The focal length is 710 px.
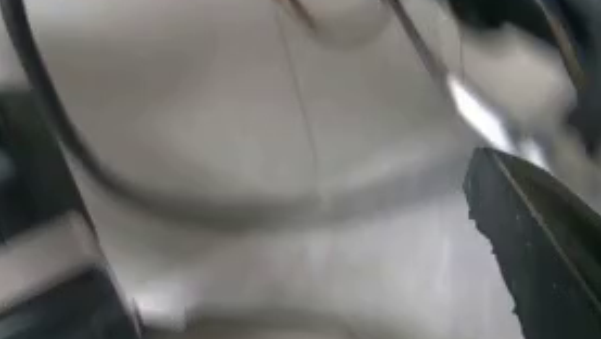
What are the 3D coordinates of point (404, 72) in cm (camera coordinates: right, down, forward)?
(13.3, -13.1, 101.7)

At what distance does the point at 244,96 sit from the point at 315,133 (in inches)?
5.39

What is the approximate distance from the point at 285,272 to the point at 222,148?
192 mm

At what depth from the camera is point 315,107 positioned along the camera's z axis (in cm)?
98.1

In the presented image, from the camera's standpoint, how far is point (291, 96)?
94.9 cm

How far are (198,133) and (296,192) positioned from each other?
20.4 cm

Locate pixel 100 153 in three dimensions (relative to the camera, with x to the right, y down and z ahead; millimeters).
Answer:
(-253, -21, 872)

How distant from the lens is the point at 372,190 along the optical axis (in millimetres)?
1047

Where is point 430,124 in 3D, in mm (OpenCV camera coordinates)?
(180, -64, 1096)

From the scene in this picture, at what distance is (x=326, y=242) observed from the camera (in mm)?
1008

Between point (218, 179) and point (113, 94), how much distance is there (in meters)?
0.213

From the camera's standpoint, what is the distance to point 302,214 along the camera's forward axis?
1047 mm

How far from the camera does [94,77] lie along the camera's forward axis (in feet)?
2.646

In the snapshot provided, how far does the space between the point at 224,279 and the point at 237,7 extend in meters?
0.388

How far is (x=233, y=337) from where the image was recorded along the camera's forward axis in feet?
2.179

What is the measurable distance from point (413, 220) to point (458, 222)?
0.185ft

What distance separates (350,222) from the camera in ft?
3.345

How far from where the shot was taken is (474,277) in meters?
0.928
